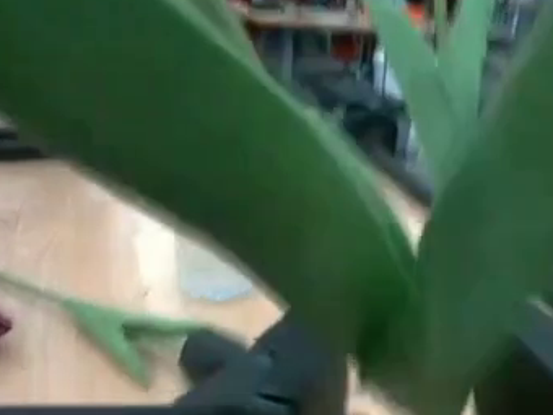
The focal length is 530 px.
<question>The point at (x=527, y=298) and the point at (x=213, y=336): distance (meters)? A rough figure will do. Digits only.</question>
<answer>0.28</answer>
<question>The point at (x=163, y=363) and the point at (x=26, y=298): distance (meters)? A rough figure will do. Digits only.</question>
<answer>0.13</answer>
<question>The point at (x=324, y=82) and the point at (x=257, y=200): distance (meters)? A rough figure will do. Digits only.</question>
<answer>2.59</answer>
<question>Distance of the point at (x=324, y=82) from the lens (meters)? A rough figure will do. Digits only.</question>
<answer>2.57</answer>
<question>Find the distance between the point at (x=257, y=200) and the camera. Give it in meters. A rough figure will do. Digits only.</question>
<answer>0.06</answer>
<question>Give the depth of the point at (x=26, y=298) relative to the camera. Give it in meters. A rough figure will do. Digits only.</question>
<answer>0.41</answer>
